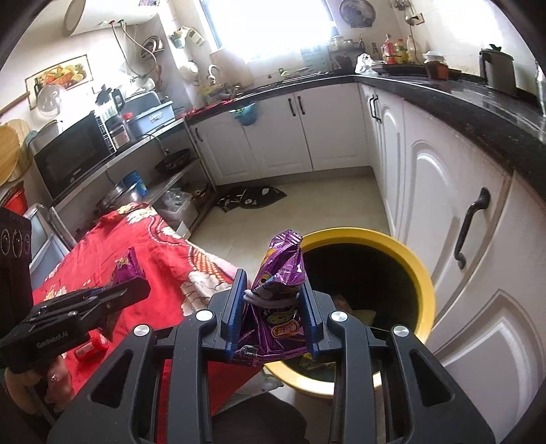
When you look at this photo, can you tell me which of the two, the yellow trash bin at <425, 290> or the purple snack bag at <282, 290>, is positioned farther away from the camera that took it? yellow trash bin
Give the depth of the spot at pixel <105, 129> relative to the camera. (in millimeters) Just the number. 755
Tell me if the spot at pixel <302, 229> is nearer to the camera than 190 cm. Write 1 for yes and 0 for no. 1
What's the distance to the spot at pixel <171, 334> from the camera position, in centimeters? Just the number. 7
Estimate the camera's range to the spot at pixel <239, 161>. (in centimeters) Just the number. 157
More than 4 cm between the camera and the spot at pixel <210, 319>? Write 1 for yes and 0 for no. 1
